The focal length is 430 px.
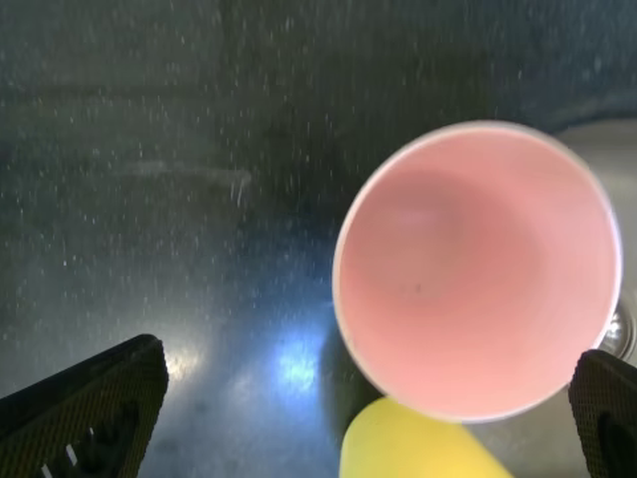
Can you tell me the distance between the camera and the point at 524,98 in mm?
183

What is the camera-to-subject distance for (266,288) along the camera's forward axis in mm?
189

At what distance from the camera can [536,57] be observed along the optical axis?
0.181 m

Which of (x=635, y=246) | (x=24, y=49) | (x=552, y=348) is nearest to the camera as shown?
(x=552, y=348)

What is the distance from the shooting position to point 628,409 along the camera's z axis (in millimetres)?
74

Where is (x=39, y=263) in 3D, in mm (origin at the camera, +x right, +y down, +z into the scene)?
(-114, 10, 183)

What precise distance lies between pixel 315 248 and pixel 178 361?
77 mm

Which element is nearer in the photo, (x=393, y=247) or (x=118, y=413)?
(x=118, y=413)

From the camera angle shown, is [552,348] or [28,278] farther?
[28,278]

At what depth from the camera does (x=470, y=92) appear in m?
0.182

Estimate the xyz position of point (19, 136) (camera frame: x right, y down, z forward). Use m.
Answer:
(-0.119, -0.041, 0.178)

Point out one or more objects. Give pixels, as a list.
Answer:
- pink cup (478, 266)

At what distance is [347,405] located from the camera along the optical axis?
0.195 meters

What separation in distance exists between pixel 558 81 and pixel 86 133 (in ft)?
0.658

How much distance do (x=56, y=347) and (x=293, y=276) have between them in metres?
0.104

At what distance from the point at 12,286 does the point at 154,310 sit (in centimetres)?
5.7

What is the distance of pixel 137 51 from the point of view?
0.177 m

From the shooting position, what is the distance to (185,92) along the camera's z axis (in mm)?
179
